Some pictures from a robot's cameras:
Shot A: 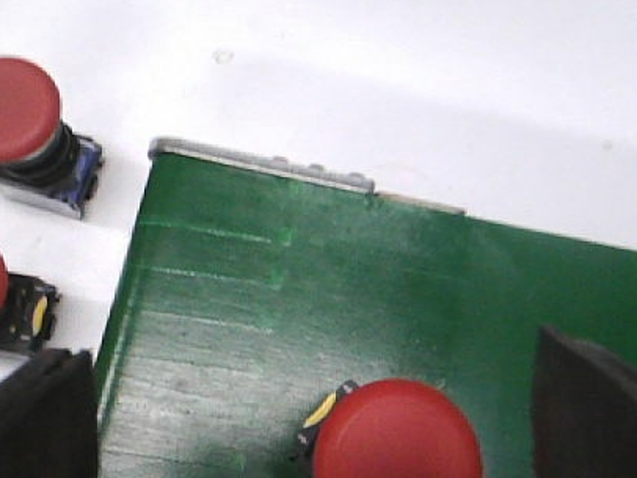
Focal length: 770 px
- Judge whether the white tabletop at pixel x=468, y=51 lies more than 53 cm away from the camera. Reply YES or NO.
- NO
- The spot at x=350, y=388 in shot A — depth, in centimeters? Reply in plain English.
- The camera sees the spot at x=350, y=388 in shot A at a depth of 24.8 cm.
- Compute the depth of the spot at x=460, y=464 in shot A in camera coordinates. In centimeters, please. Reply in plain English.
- Relative to the camera, the spot at x=460, y=464 in shot A sits at a depth of 17.2 cm.
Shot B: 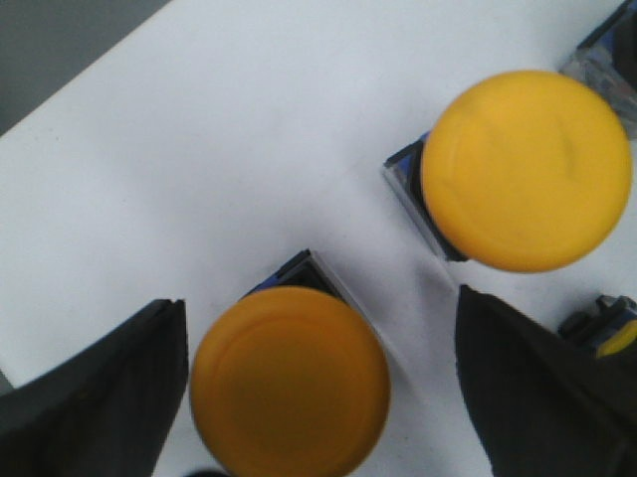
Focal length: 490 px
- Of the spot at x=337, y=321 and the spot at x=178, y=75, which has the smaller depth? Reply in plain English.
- Between the spot at x=178, y=75 and the spot at x=337, y=321, the nearer to the camera turns out to be the spot at x=337, y=321.
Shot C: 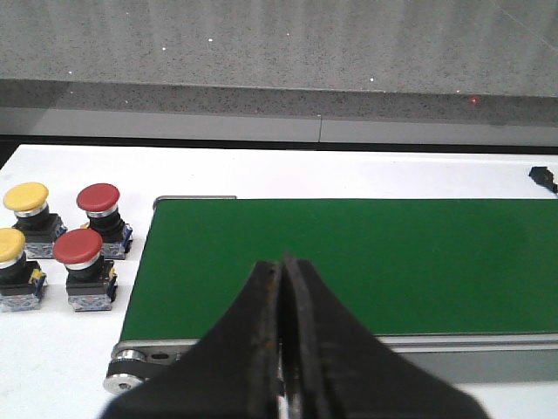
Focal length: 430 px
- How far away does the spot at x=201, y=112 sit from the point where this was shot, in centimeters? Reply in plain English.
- The photo places the spot at x=201, y=112 at a depth of 56.6 cm.
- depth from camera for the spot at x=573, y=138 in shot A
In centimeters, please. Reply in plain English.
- From where the picture was taken, the spot at x=573, y=138 in shot A is about 35.1 cm away.
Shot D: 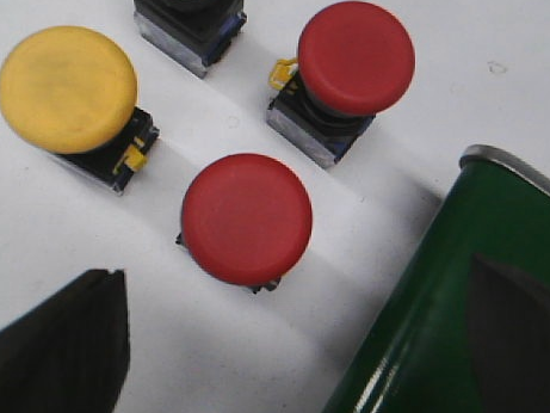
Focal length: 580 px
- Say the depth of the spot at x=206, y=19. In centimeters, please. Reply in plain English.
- From the viewpoint of this photo, the spot at x=206, y=19 is 21.5 cm away.
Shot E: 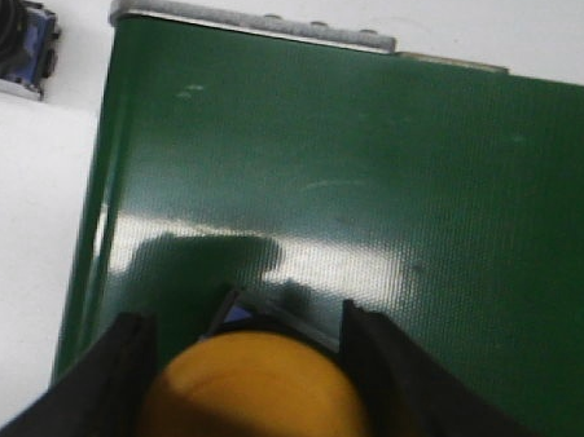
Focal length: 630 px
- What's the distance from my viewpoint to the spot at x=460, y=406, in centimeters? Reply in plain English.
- The distance between the lens and the spot at x=460, y=406 is 9.0 cm.
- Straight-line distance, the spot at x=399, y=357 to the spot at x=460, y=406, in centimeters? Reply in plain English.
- The actual distance between the spot at x=399, y=357 and the spot at x=460, y=406 is close to 1.7 cm.
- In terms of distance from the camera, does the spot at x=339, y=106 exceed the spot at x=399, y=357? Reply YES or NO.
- YES
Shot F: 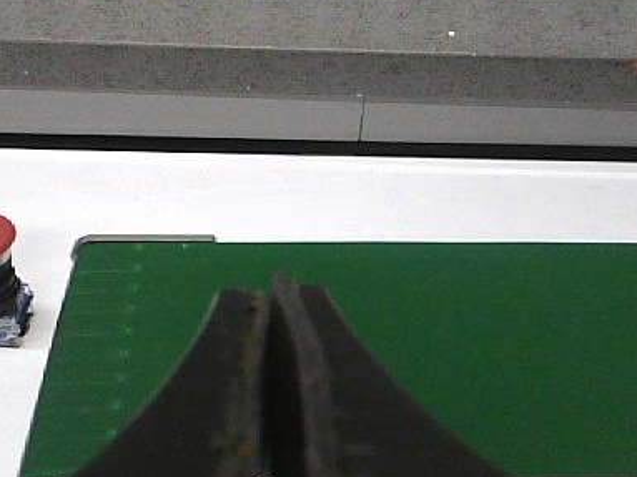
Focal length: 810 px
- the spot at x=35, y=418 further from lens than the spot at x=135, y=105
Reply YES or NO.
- NO
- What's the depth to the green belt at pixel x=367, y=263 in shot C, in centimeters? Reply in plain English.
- From where the picture was taken, the green belt at pixel x=367, y=263 in shot C is about 36.0 cm away.
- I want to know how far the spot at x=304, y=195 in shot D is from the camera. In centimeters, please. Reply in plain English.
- The estimated depth of the spot at x=304, y=195 in shot D from the camera is 17.3 cm.
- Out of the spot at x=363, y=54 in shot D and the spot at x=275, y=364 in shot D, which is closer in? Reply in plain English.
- Between the spot at x=363, y=54 in shot D and the spot at x=275, y=364 in shot D, the one closer to the camera is the spot at x=363, y=54 in shot D.
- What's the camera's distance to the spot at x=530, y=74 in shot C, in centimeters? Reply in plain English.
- The spot at x=530, y=74 in shot C lies at roughly 59.2 cm from the camera.
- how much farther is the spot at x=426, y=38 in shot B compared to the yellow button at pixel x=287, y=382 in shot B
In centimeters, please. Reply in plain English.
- From the camera, the spot at x=426, y=38 in shot B is more distant than the yellow button at pixel x=287, y=382 in shot B by 7.5 cm.
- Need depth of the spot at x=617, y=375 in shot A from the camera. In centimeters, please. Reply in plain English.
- The z-distance from the camera to the spot at x=617, y=375 in shot A is 9.8 cm.
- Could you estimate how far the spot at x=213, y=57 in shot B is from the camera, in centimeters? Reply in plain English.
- The photo places the spot at x=213, y=57 in shot B at a depth of 16.9 cm.
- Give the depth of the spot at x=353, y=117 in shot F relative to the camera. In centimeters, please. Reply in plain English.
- The depth of the spot at x=353, y=117 in shot F is 63.6 cm.
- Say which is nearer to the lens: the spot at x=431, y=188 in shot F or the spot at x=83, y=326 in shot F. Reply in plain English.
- The spot at x=431, y=188 in shot F and the spot at x=83, y=326 in shot F differ in depth, and the closer of them is the spot at x=83, y=326 in shot F.
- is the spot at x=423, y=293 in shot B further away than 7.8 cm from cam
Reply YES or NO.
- YES
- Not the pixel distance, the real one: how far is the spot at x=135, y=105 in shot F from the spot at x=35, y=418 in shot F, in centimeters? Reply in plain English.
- Taking depth into account, the spot at x=135, y=105 in shot F and the spot at x=35, y=418 in shot F are 31.3 cm apart.
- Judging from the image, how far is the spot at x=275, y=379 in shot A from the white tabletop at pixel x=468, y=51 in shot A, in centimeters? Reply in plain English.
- distance from the spot at x=275, y=379 in shot A to the white tabletop at pixel x=468, y=51 in shot A is roughly 19.4 cm
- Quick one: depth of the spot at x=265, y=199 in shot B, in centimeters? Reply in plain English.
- Seen from the camera, the spot at x=265, y=199 in shot B lies at a depth of 16.8 cm.
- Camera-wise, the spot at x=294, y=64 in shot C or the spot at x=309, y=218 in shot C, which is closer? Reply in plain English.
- Looking at the spot at x=294, y=64 in shot C and the spot at x=309, y=218 in shot C, what sits nearer the lens is the spot at x=309, y=218 in shot C.
